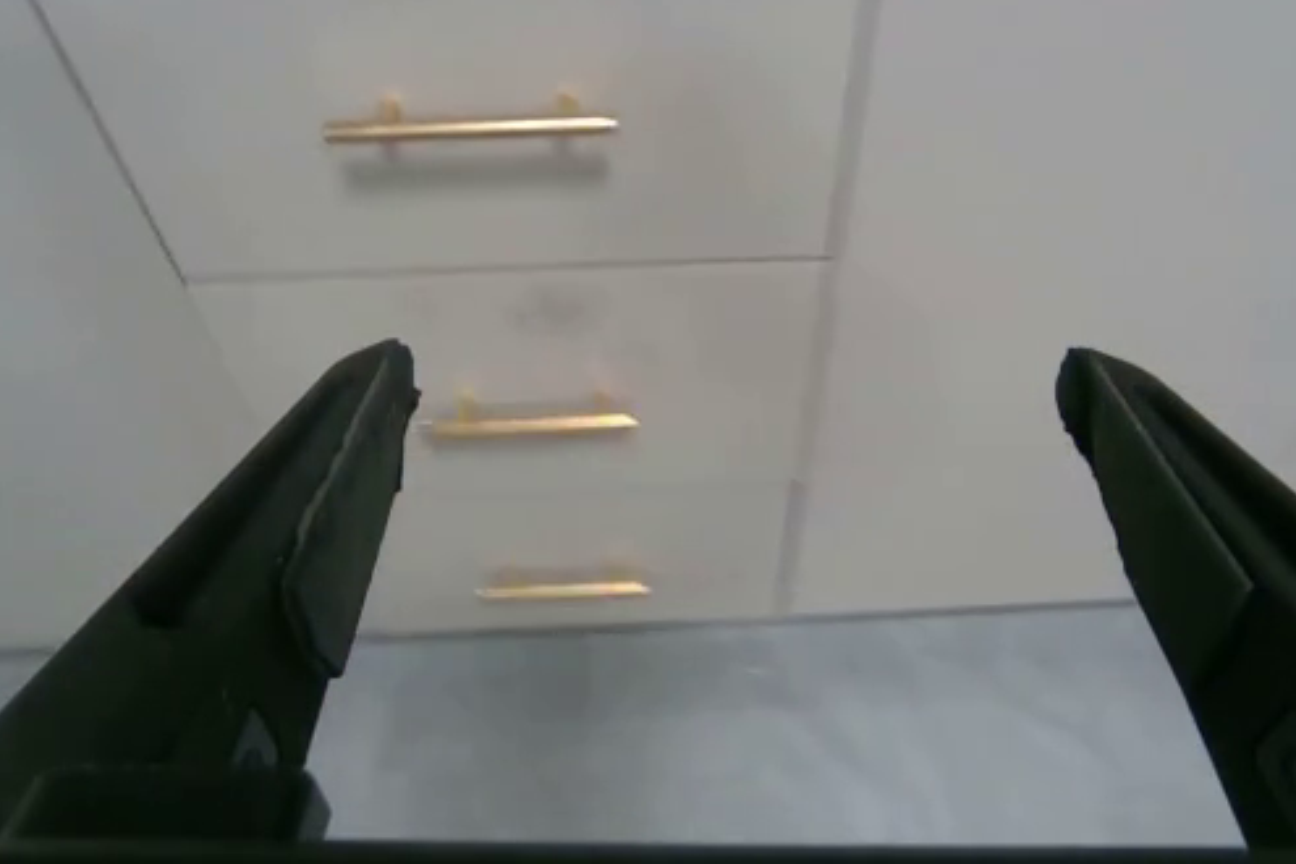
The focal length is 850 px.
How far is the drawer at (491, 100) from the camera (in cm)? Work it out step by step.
Physical span ≈ 41.5 cm
Opposite edges: (95, 100), (841, 100)
Span in pixels = 841 − 95 = 746 px
Depth = focal length × physical span / span in pixels = 850 × 41.5 / 746 = 47.3 cm
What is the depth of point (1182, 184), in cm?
56.8
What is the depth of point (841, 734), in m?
0.882
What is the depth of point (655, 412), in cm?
66.9
